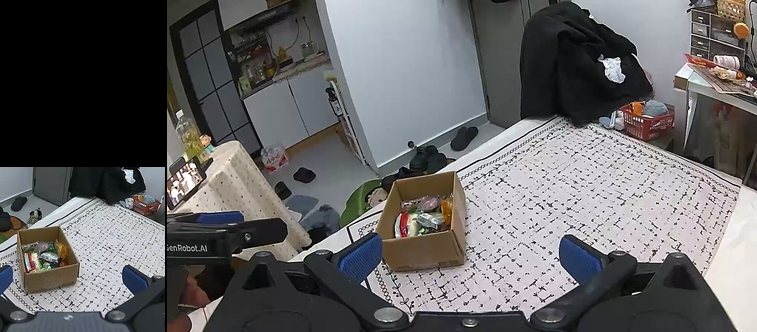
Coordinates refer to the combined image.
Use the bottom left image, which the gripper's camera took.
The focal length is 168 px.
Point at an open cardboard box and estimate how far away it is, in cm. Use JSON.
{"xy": [47, 279], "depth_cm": 43.0}
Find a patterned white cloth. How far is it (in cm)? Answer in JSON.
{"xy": [114, 247], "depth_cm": 64.6}
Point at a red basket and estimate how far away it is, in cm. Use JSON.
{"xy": [146, 206], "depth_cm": 86.9}
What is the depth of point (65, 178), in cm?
162.1
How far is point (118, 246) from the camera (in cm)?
65.4
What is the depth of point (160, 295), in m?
0.076
